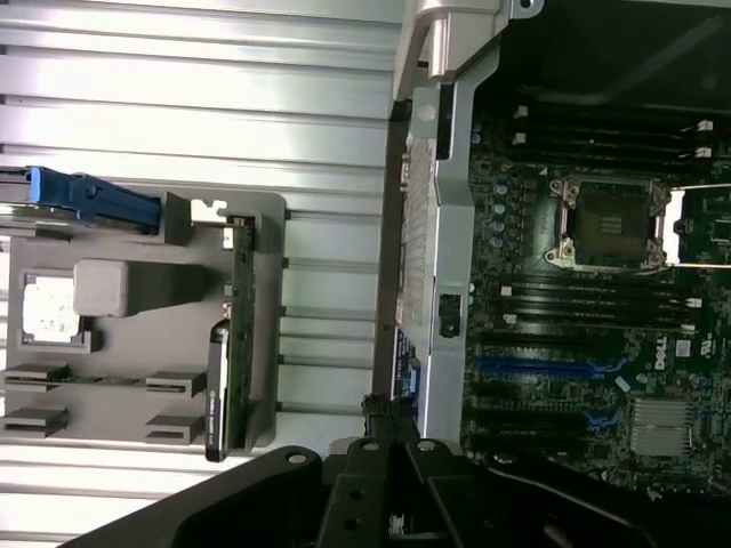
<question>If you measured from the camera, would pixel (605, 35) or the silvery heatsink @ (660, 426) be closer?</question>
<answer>Pixel (605, 35).</answer>
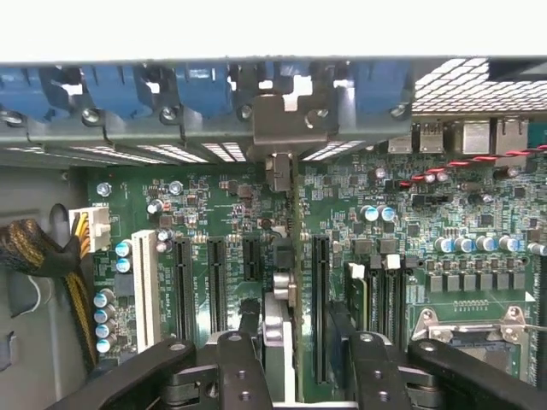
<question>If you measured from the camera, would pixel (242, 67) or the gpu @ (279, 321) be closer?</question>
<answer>Pixel (242, 67).</answer>
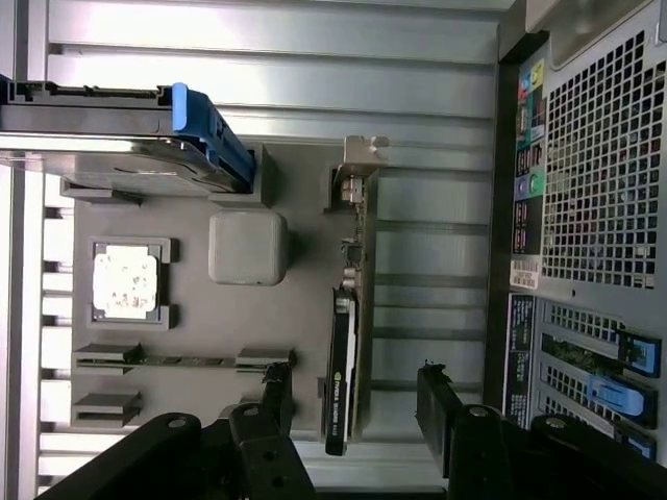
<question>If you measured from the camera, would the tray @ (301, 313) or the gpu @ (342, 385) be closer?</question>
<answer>The gpu.</answer>
